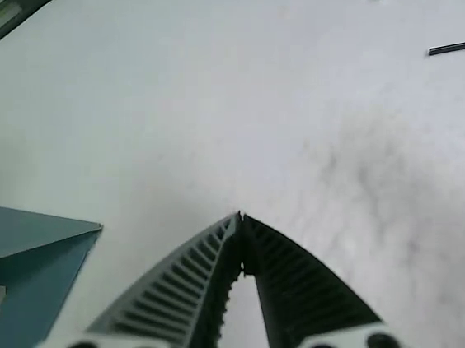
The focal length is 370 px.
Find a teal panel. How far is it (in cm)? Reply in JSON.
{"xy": [40, 258], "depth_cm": 20.6}
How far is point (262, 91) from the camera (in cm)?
24.7
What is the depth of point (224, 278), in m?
0.104
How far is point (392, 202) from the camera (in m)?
0.197
